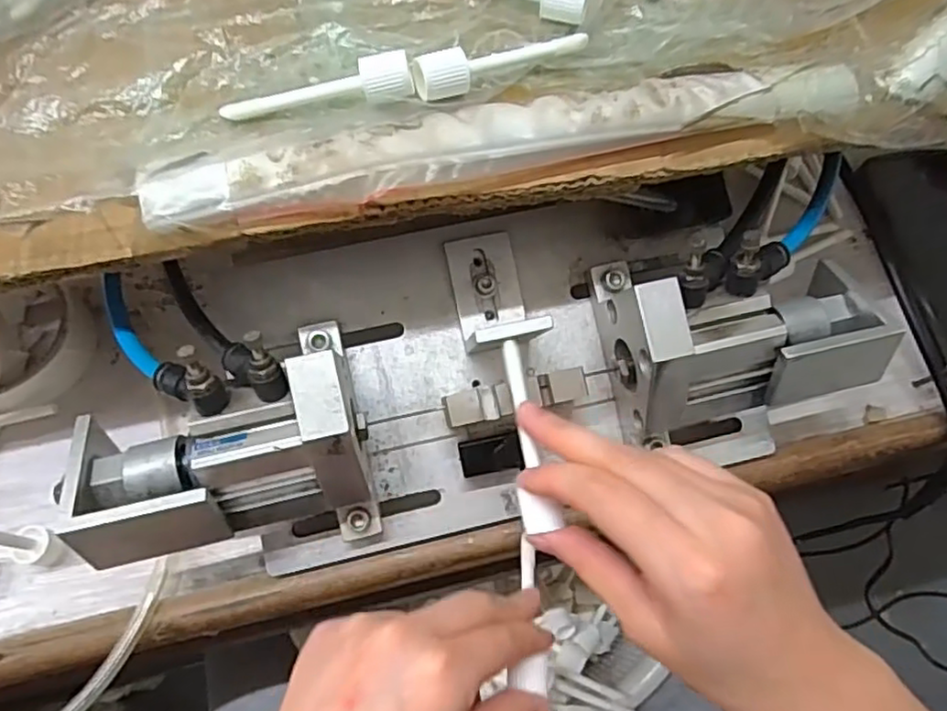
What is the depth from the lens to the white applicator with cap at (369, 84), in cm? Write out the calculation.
Edge pixels: (219, 110), (410, 72)
Actual span across the line of sight ≈ 8.2 cm
Span in pixels = √((410 - 219)² + (110 - 72)²) = 195 px
Focal length ≈ 660 px
Depth = focal length · actual span / span in pixels = 660 · 8.2 / 195 = 27.8 cm
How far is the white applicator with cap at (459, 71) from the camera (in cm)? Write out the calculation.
Edge pixels: (413, 81), (588, 40)
Actual span across the line of sight ≈ 7.7 cm
Span in pixels = √((588 - 413)² + (81 - 40)²) = 180 px
Depth = focal length · actual span / span in pixels = 660 · 7.7 / 180 = 28.2 cm
